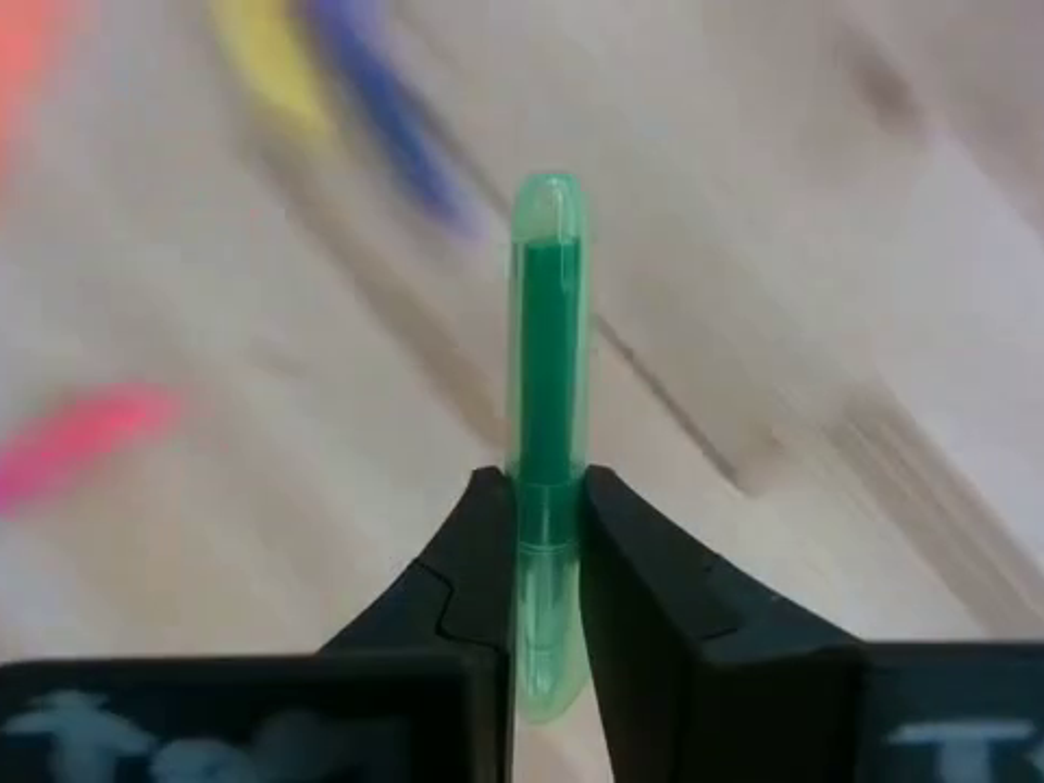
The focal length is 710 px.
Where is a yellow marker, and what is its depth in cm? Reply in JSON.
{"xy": [259, 61], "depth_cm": 18.8}
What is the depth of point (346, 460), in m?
0.204
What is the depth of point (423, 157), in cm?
18.4
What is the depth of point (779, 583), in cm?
18.1
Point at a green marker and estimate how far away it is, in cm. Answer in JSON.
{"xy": [549, 303], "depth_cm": 9.1}
